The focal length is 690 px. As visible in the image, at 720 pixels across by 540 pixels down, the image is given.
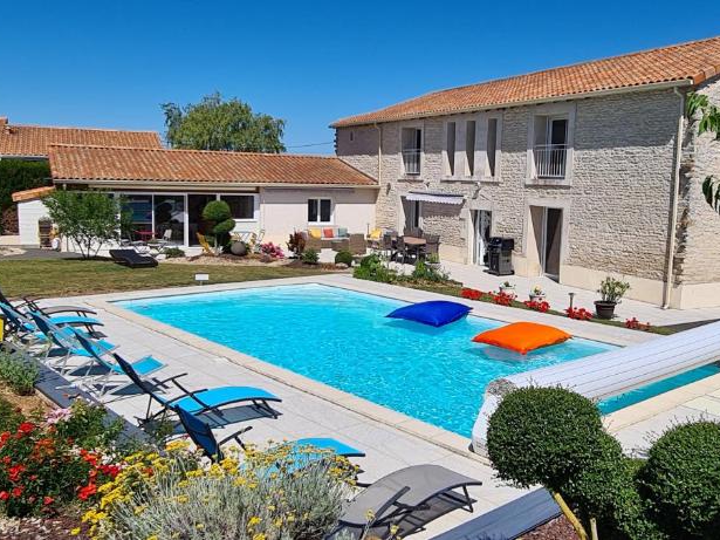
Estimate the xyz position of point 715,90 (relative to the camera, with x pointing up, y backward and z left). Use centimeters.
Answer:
(473, -1744, -939)

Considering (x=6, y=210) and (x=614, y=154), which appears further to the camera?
(x=6, y=210)

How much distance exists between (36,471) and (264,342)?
28.5 ft

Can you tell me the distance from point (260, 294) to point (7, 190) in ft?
53.9

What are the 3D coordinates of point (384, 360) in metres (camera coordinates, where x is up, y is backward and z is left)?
(-1.73, -13.21, -0.49)

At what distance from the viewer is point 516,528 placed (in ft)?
17.3

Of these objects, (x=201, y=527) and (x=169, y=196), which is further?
(x=169, y=196)

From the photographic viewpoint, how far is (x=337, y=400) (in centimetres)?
944

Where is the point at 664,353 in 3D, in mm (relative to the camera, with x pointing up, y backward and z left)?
(-1248, -9978, -4568)

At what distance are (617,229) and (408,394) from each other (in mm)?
11036

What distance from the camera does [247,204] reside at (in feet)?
96.7

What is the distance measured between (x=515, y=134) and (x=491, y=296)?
7.66m

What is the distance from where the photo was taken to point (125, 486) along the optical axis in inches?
193

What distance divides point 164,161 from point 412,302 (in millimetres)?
16008

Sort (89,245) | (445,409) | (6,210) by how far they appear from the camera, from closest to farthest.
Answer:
(445,409)
(89,245)
(6,210)

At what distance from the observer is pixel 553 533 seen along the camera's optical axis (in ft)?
17.5

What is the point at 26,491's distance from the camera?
223 inches

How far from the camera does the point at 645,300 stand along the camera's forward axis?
18.6 meters

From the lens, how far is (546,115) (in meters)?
22.1

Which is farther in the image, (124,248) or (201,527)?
(124,248)

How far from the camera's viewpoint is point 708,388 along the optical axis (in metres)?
10.2

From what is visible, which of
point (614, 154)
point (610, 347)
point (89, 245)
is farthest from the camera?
point (89, 245)

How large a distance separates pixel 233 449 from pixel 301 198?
24859 millimetres
